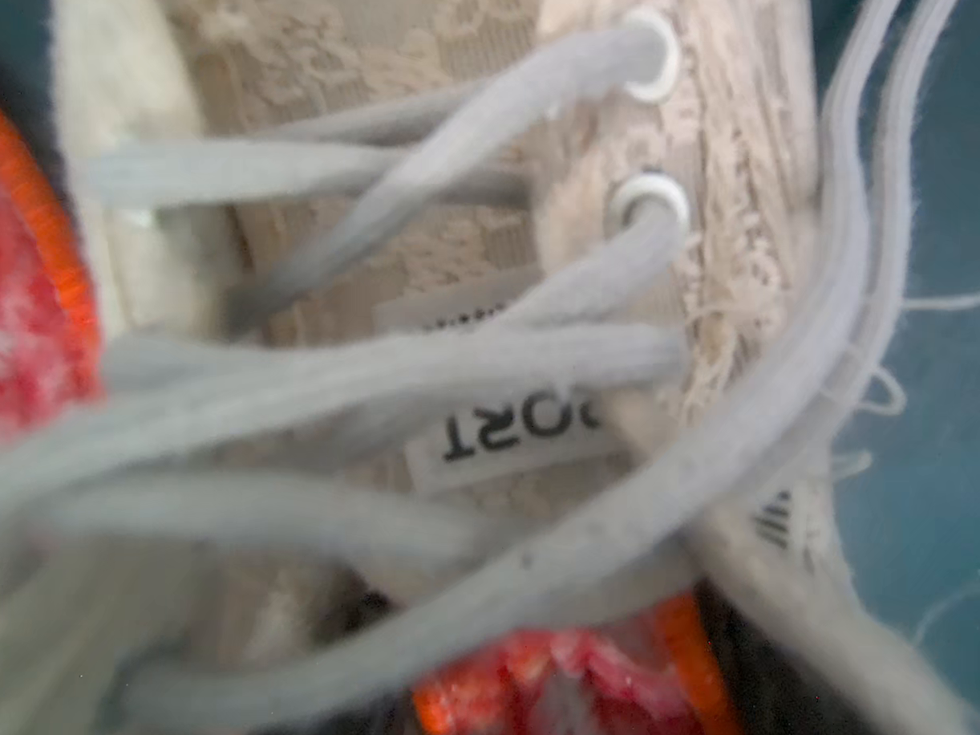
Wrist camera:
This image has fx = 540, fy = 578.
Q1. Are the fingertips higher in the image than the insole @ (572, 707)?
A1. yes

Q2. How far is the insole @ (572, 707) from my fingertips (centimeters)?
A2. 1.7

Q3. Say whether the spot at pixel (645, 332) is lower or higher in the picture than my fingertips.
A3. higher

